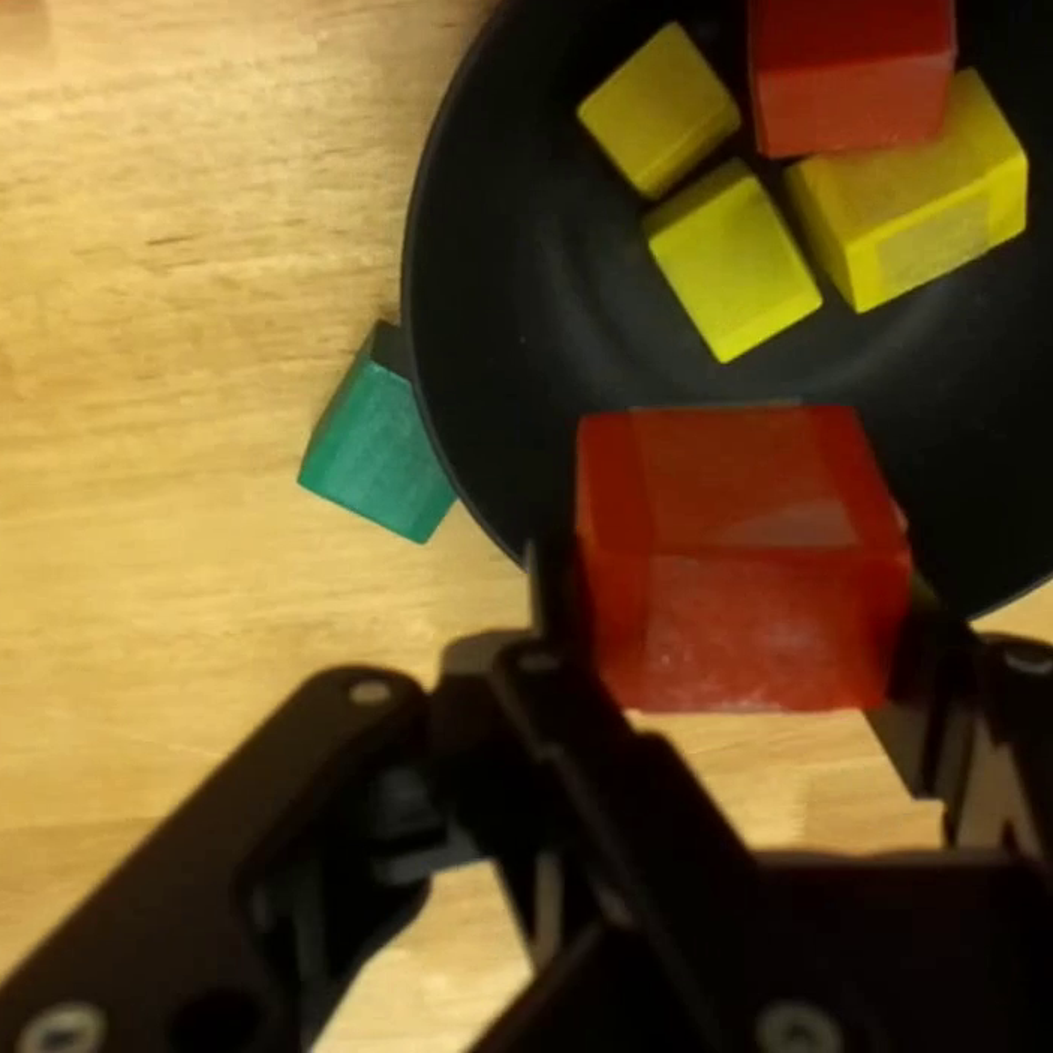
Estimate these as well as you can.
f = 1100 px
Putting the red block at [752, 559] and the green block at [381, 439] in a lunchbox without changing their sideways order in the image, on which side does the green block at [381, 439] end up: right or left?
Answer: left
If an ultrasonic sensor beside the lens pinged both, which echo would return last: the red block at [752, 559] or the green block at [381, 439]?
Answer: the green block
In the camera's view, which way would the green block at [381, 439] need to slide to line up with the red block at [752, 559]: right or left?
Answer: right
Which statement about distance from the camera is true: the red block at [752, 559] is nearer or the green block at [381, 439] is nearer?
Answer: the red block is nearer
